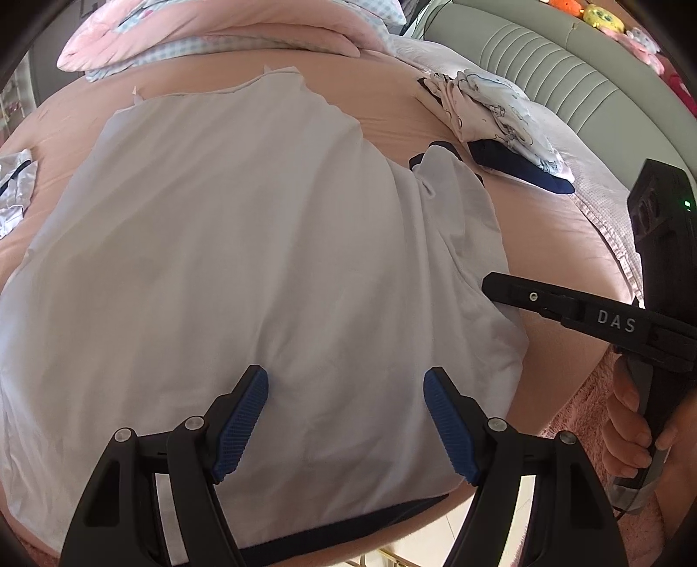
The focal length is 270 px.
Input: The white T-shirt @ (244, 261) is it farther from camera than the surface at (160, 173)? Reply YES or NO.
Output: NO.
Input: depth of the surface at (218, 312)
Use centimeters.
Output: 12.1cm.
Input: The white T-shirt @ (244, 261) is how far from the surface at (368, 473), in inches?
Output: 4.9in.
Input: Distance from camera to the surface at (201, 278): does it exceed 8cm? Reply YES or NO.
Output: YES.
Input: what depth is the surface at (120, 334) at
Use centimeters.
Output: 10.8cm.
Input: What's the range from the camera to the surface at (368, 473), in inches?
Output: 4.1in.
